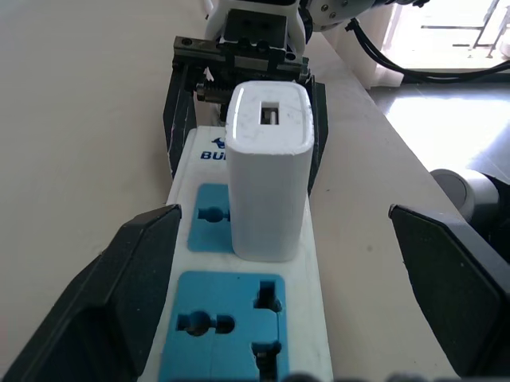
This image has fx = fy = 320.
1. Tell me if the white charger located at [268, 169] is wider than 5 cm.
No.
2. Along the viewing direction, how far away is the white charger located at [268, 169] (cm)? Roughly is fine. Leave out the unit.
9
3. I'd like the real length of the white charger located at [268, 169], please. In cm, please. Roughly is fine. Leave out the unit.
6
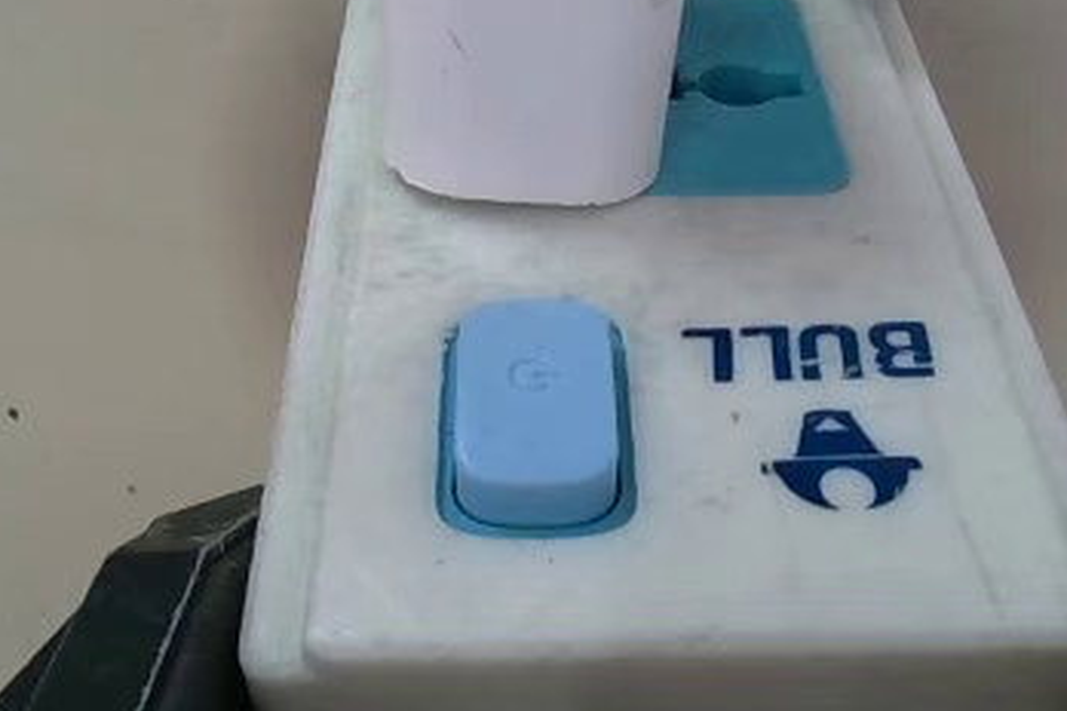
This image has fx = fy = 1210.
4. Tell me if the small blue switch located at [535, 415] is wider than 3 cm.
No.
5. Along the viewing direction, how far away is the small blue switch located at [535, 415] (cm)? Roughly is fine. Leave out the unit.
8
